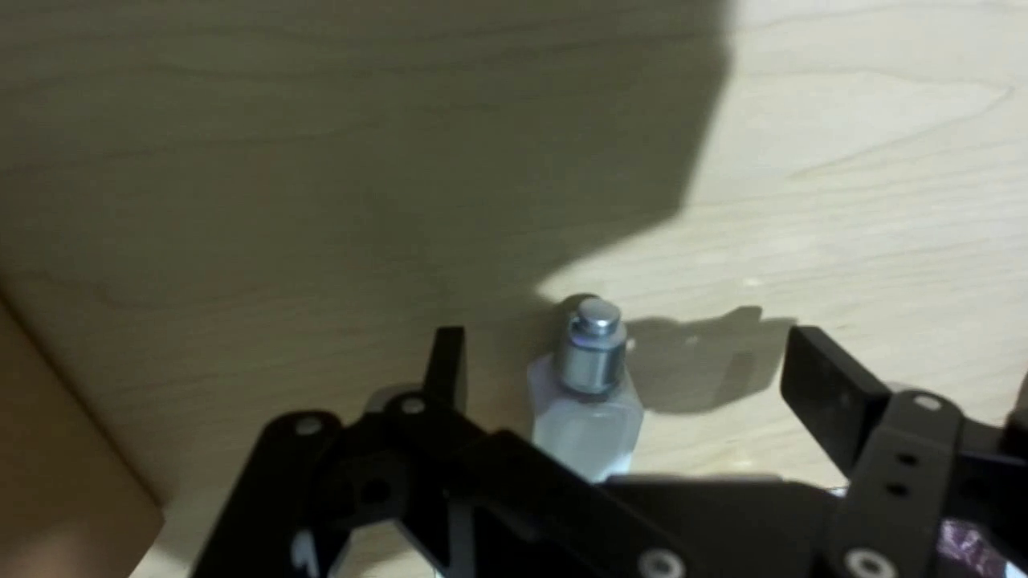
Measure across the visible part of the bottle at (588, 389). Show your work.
Physical size: about 2.9 cm
Edges: (530, 393), (634, 387)
Size in pixels = sqrt((634 - 530)^2 + (393 - 387)^2) = 104 px
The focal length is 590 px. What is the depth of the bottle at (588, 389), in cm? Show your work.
Distance = focal length * physical size / size in pixels = 590 * 2.9 / 104 = 16.5 cm
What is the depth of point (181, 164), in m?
0.13
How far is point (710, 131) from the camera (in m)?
0.14
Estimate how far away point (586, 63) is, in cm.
12.6
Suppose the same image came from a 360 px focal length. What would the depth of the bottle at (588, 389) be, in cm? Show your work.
Distance = focal length * physical size / size in pixels = 360 * 2.9 / 104 = 10.0 cm
